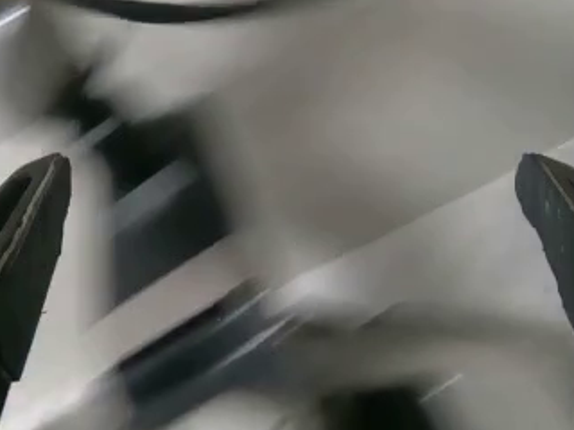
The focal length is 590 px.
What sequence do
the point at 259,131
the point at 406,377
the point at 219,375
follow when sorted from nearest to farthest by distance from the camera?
the point at 219,375 → the point at 406,377 → the point at 259,131

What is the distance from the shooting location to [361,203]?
0.923 meters

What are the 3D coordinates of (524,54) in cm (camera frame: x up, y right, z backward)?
(21.4, 31.4, -78.5)

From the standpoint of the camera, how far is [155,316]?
0.422 metres

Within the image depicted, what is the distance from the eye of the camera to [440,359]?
0.568 m

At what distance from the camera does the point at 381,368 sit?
58.3 centimetres

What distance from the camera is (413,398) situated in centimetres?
55.6

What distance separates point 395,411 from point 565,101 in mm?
541

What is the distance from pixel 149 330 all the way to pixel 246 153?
0.435m

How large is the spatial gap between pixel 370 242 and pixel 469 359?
45.0 cm

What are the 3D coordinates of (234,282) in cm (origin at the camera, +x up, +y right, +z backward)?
(-4.6, -3.7, -41.1)

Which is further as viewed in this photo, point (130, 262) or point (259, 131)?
point (259, 131)

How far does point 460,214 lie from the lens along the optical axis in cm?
92.9

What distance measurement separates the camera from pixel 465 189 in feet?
3.073

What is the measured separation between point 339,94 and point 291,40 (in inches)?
4.20

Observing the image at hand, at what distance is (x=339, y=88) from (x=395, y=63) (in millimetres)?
77

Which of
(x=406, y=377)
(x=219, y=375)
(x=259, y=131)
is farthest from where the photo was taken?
(x=259, y=131)

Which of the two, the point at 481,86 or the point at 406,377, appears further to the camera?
the point at 481,86

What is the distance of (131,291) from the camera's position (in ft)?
1.446

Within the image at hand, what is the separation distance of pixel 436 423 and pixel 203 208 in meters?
0.286

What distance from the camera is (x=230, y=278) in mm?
413

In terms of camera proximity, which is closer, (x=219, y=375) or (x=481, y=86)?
(x=219, y=375)

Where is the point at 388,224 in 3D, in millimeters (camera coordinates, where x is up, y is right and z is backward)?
(-14, 163, -970)
